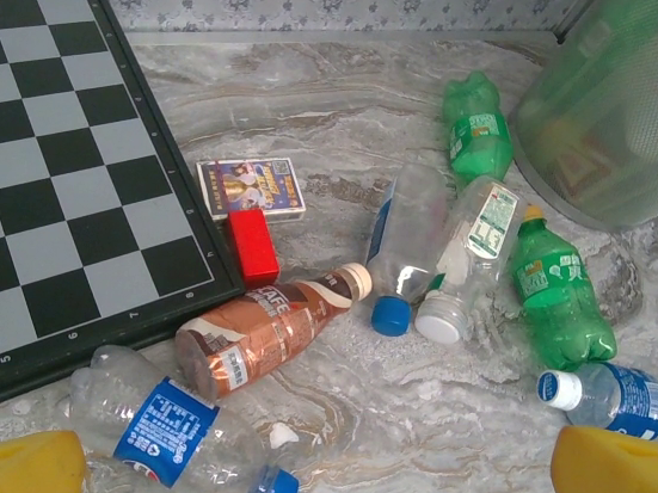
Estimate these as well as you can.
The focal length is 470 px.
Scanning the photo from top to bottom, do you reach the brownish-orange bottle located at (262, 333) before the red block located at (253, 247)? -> no
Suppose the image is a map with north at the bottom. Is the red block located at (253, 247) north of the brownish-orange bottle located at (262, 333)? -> no
